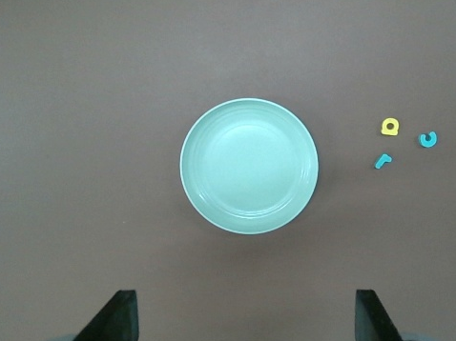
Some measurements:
Measured from the camera, the green plate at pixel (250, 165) is 54.9 centimetres away.
In my own camera frame, to point at the green plate I have to go up.
